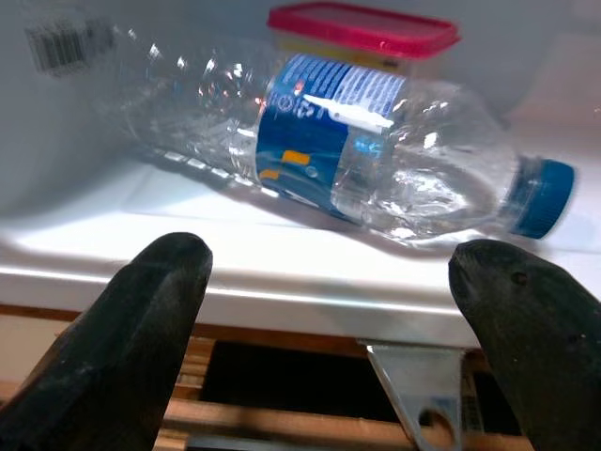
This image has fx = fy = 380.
Prompt: how long is the bottle
Response: 195mm.

Prompt: In the real world, how wide is the bottle?
Response: 58mm.

Prompt: Range to the blue cap?
Response: 125mm.

